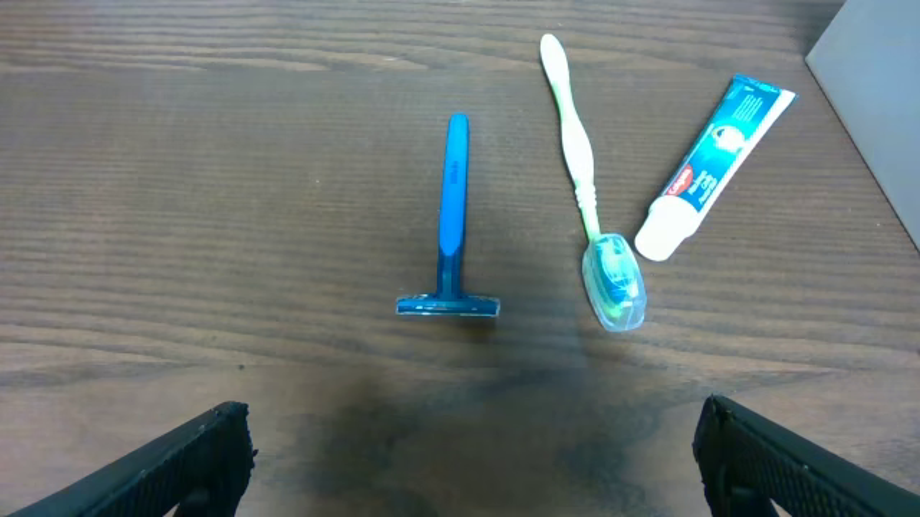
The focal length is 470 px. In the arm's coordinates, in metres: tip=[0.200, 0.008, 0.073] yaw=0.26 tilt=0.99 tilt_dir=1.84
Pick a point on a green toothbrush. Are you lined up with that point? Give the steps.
Green toothbrush: at (611, 273)
Going straight down, the gripper lands at: (461, 473)
Offset right in the image ≈ 0.059 m
Offset up in the image ≈ 0.070 m
Image right, in the arm's axes = (cos(yaw), sin(yaw)) = (cos(0.26), sin(0.26)) = (0.966, 0.257)
Image up, in the arm's axes = (-sin(yaw), cos(yaw)) = (-0.257, 0.966)
Move = offset right · image right + offset up · image up = 0.059 · (0.966, 0.257) + 0.070 · (-0.257, 0.966) = (0.039, 0.083) m
Target = tip + move = (0.200, 0.008) + (0.039, 0.083) = (0.239, 0.091) m
Length of the move = √(0.039² + 0.083²) = 0.092 m
Lined up (within 0.02 m)? 0.092 ≥ 0.02, so no
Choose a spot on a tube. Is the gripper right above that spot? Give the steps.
Tube: at (755, 102)
Going straight down, the gripper lands at: (461, 473)
Offset right in the image ≈ 0.151 m
Offset up in the image ≈ 0.174 m
Image right, in the arm's axes = (cos(yaw), sin(yaw)) = (cos(0.26), sin(0.26)) = (0.966, 0.257)
Image up, in the arm's axes = (-sin(yaw), cos(yaw)) = (-0.257, 0.966)
Move = offset right · image right + offset up · image up = 0.151 · (0.966, 0.257) + 0.174 · (-0.257, 0.966) = (0.101, 0.207) m
Target = tip + move = (0.200, 0.008) + (0.101, 0.207) = (0.301, 0.215) m
Length of the move = √(0.101² + 0.207²) = 0.230 m
Lined up (within 0.02 m)? 0.230 ≥ 0.02, so no
